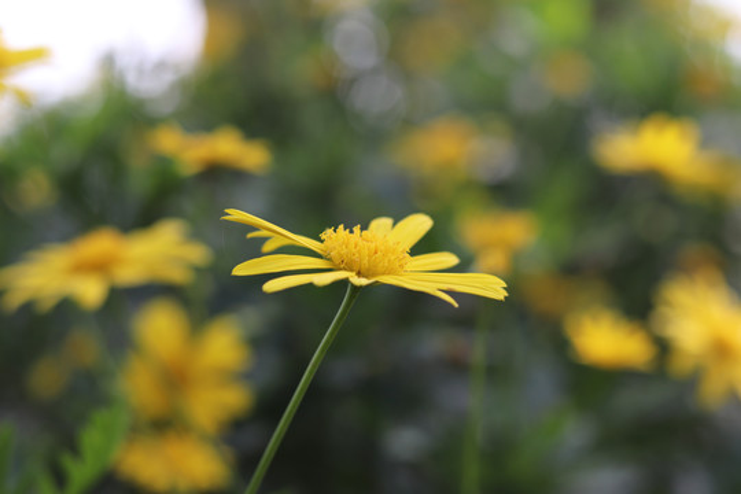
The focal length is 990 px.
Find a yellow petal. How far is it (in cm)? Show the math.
Location: (461, 283)
Edge pixels: (400, 275), (505, 291)
Apparent span = √((505 - 400)² + (291 - 275)²) = 106 px
Actual span ≈ 1.8 cm
Depth = focal length × actual span / apparent span = 990 × 1.8 / 106 = 16.8 cm
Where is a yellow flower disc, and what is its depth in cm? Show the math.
Location: (364, 251)
Edge pixels: (321, 239), (408, 262)
Apparent span = √((408 - 321)² + (262 - 239)²) = 90 px
Actual span ≈ 1.6 cm
Depth = focal length × actual span / apparent span = 990 × 1.6 / 90 = 17.6 cm
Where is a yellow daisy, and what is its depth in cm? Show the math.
Location: (362, 258)
Edge pixels: (225, 217), (505, 286)
Apparent span = √((505 - 225)² + (286 - 217)²) = 288 px
Actual span ≈ 5.2 cm
Depth = focal length × actual span / apparent span = 990 × 5.2 / 288 = 17.9 cm
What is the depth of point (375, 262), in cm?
17.8
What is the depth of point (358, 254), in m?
0.179
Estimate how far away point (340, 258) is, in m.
0.179
